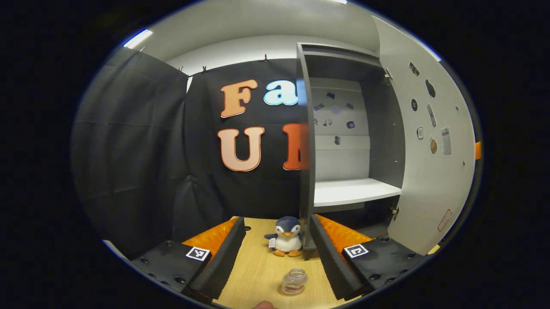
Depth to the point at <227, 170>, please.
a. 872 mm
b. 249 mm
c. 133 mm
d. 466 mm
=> a
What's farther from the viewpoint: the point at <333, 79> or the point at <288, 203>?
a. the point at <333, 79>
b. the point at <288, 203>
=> b
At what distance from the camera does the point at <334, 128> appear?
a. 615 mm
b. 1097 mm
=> a
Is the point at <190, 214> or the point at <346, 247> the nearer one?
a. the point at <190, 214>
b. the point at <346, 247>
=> b
